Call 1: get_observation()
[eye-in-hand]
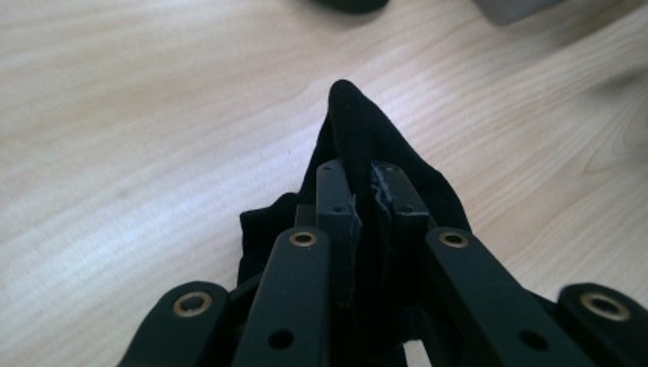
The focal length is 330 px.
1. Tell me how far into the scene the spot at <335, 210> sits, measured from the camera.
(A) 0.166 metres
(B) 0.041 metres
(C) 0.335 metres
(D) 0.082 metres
D
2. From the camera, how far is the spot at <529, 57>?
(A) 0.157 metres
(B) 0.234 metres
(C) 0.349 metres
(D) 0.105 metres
B
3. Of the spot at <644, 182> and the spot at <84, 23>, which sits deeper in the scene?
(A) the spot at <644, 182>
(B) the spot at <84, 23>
A
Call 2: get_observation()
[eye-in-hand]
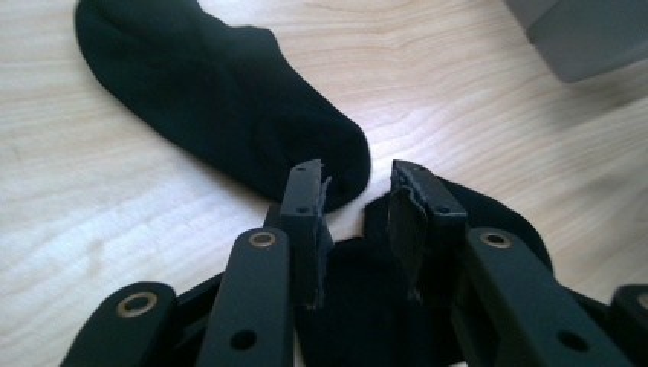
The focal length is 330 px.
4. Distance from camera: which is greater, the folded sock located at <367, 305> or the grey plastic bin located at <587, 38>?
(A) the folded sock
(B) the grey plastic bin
B
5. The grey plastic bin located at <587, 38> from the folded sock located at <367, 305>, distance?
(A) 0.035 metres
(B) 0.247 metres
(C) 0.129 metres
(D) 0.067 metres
B
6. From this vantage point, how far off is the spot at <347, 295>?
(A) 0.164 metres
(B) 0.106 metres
A
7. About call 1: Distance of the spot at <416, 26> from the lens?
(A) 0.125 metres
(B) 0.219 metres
B
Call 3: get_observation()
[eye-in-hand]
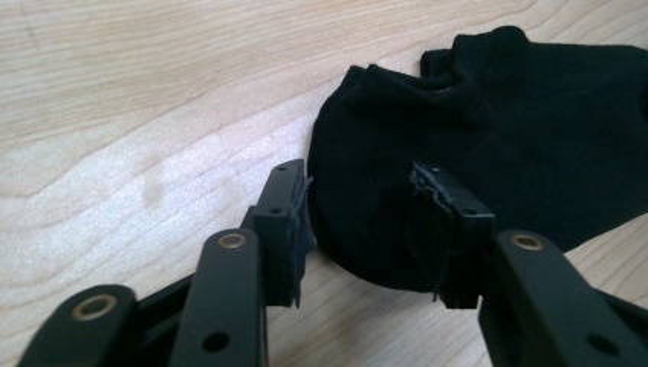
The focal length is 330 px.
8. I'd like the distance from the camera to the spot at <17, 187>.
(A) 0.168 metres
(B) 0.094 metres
B
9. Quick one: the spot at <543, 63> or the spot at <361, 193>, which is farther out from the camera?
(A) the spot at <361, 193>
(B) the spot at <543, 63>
B
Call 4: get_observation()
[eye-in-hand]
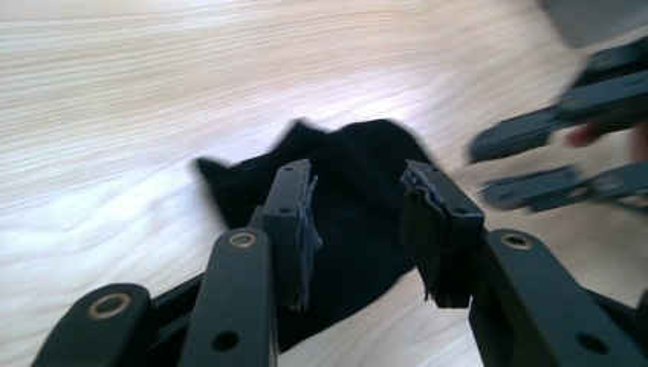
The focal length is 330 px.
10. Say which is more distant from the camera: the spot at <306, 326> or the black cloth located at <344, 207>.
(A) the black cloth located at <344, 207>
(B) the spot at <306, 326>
A
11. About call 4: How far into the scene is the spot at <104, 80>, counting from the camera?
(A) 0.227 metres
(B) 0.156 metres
B
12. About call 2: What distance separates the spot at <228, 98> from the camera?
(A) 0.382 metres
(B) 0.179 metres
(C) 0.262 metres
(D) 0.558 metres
B
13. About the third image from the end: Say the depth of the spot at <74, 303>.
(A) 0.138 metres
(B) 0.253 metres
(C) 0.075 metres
A
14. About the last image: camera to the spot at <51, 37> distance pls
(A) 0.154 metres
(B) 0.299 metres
A
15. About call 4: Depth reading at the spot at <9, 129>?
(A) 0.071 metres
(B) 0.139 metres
B
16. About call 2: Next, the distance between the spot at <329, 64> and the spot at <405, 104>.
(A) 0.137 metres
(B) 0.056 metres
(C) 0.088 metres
B
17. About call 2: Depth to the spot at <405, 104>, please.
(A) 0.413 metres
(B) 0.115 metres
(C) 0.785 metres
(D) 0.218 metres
D
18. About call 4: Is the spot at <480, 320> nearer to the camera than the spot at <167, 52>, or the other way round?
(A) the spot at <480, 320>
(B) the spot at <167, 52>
A
